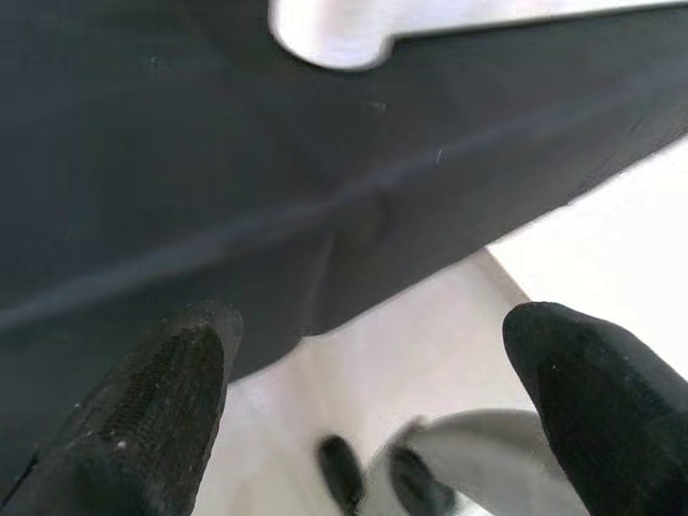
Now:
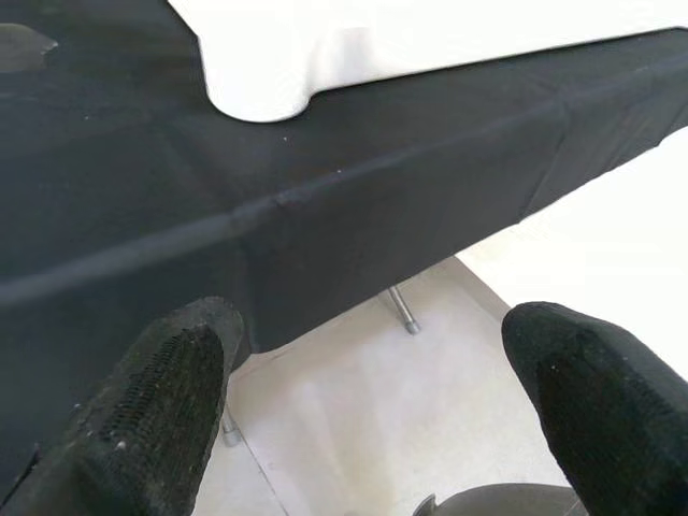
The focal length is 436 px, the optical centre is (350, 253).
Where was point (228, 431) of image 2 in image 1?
hidden
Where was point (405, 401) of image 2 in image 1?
[397, 350]
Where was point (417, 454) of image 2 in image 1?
[405, 400]
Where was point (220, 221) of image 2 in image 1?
[320, 207]
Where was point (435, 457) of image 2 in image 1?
[422, 404]
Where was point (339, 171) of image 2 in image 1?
[438, 150]
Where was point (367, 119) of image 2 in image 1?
[457, 86]
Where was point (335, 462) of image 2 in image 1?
[327, 406]
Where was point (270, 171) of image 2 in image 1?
[364, 145]
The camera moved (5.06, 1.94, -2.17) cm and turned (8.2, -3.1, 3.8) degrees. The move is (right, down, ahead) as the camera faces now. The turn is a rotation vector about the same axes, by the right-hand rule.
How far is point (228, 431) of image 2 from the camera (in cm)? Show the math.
Same point in image 1: hidden, so can't triangulate
Depth ~ 79.3 cm
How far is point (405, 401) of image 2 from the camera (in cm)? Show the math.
Same point in image 1: (397, 350)
Lens distortion: small
With the camera's turn undone = (397, 350) rotated by (-8.2, 3.1, -3.8) degrees = (432, 415)
Disparity in x = 432 - 405 = 27 px
Pixels from centre = 432 - 350 = 82 px
Depth = (focal length * move right - pixels from centre * move ahead) / disparity = (436 * 5.06 - 82 * (-2.17)) / 27 = (2206.16 - (-177.94)) / 27 = 2384.1 / 27 = 88.3 cm
